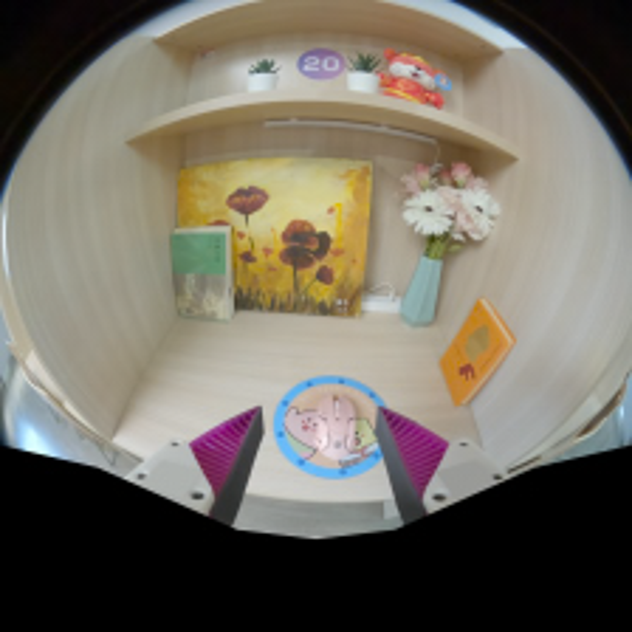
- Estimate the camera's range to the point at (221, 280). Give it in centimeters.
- 57.9 cm
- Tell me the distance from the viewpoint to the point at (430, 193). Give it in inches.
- 17.2 in
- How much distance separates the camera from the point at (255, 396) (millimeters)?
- 455 mm
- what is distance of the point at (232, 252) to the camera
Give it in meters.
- 0.590 m
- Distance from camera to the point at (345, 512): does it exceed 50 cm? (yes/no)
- yes
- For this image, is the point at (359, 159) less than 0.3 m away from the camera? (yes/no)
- no
